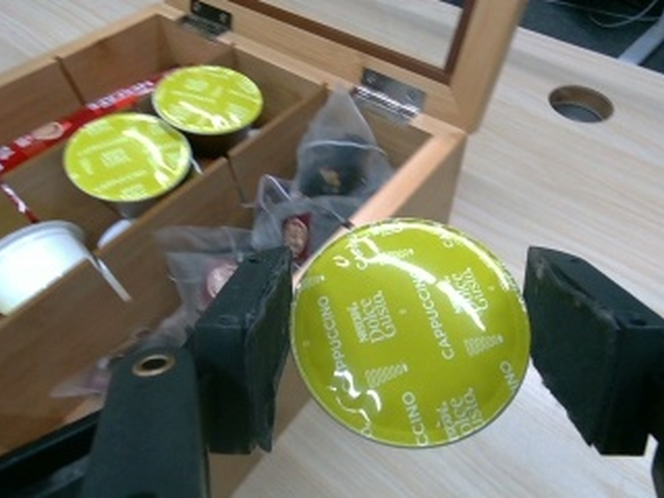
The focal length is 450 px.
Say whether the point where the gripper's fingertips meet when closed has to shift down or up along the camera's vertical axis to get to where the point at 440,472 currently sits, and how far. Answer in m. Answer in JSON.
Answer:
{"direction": "down", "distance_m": 0.090}

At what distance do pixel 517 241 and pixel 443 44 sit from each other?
0.397ft

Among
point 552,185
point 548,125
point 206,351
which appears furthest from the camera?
point 548,125

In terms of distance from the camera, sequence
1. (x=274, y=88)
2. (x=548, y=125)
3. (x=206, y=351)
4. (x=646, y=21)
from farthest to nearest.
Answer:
(x=646, y=21), (x=548, y=125), (x=274, y=88), (x=206, y=351)

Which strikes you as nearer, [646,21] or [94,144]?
[94,144]

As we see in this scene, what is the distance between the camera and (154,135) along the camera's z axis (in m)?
0.226

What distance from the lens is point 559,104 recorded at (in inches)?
13.80

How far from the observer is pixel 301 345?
89 millimetres

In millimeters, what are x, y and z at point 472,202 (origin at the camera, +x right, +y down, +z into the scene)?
(90, -30, 284)

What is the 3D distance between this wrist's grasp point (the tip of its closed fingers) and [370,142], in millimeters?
123

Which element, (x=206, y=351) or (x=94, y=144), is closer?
(x=206, y=351)

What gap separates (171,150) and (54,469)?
0.182 m

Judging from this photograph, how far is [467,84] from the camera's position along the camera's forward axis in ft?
0.673

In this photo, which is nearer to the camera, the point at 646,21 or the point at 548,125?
the point at 548,125

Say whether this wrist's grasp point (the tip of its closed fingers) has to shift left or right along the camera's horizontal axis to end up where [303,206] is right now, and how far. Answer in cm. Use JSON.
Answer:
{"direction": "left", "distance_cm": 2.9}

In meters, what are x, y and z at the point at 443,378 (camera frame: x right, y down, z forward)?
(0.020, 0.023, 0.079)

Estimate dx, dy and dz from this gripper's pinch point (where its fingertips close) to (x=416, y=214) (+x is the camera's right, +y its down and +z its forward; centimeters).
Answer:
(2.1, -2.2, 9.7)

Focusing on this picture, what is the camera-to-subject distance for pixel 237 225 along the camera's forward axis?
9.22 inches

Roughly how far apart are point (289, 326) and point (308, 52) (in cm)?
20.2

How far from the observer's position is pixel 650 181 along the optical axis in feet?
0.939

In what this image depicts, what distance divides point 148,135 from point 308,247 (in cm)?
10.7

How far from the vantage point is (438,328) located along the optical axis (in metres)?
0.082

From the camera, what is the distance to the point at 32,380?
18.1 cm

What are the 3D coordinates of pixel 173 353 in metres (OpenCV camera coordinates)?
(-0.023, 0.015, 0.068)

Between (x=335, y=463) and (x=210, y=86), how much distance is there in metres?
0.196

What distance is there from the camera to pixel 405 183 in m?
0.193

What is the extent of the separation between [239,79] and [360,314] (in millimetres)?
202
